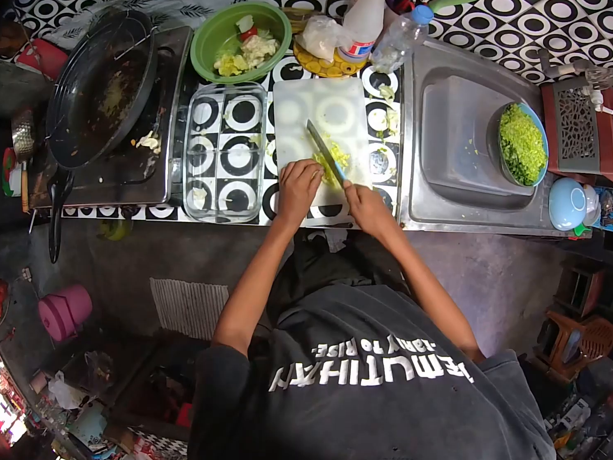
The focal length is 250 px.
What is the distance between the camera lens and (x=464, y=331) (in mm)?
320

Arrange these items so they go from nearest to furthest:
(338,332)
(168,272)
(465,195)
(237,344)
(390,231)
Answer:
1. (338,332)
2. (237,344)
3. (390,231)
4. (465,195)
5. (168,272)

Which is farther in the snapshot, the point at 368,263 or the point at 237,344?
the point at 368,263

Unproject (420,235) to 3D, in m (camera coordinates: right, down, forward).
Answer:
(0.650, 0.033, 1.348)

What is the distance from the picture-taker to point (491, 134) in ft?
1.421

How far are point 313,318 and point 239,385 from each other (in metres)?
0.149

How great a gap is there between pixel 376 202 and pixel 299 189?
14.9 centimetres

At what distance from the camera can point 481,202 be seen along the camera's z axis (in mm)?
551

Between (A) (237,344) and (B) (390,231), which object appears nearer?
(A) (237,344)

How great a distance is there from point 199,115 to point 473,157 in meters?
0.649

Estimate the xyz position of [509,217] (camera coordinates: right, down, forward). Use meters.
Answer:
(0.579, -0.035, 0.556)

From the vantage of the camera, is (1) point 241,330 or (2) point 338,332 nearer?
(2) point 338,332

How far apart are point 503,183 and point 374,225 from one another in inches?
17.11

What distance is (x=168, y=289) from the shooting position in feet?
4.603

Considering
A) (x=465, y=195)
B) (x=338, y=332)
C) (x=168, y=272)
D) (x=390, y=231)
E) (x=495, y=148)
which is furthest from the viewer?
(x=168, y=272)

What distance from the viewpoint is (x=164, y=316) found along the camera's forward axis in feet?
4.697

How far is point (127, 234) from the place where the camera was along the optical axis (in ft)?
4.251

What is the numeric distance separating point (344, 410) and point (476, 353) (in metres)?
0.241

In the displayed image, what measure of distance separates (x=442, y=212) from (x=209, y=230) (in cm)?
122.5

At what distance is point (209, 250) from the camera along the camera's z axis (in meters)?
1.406

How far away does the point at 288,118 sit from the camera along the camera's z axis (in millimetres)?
508

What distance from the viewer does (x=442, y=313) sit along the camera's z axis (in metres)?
0.335

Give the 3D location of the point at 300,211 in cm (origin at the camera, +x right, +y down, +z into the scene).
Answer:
(-1.2, -3.5, 48.5)
